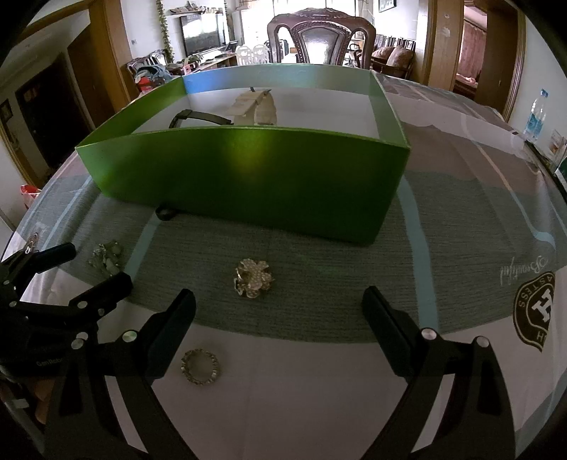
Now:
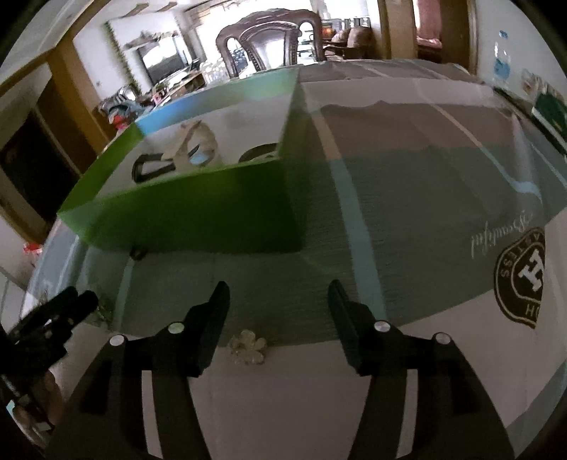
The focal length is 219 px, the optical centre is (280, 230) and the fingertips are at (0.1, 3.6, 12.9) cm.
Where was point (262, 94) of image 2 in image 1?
[329, 84]
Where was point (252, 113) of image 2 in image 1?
[316, 100]
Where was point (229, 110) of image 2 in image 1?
[289, 91]
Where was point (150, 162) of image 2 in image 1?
[194, 119]
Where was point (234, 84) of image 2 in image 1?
[298, 66]
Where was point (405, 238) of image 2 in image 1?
[454, 255]
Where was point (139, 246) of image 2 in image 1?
[169, 205]
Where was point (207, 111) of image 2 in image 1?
[265, 86]
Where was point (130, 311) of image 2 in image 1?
[146, 276]
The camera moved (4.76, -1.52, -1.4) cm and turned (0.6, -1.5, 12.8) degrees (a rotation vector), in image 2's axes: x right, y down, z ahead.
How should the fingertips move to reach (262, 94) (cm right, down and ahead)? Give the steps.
In image 1: (329, 84)
Lens distortion: too large to triangulate
Depth by eye ≈ 23.9 cm
Right of the camera ≈ -2.2 cm
Down from the camera ≈ -17.3 cm
From the fingertips = (right, down, depth) − fingertips = (-2.2, -17.3, 23.9) − (0.1, 3.6, 12.9) = (-2.3, -20.9, 11.0) cm
Between the fingers? no
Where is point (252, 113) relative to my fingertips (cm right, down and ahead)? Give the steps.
In image 1: (316, 100)
Lens distortion: too large to triangulate
Depth by eye ≈ 24.8 cm
Right of the camera ≈ -3.5 cm
Down from the camera ≈ -14.8 cm
From the fingertips = (right, down, depth) − fingertips = (-3.5, -14.8, 24.8) − (0.1, 3.6, 12.9) = (-3.6, -18.4, 11.9) cm
Between the fingers? no
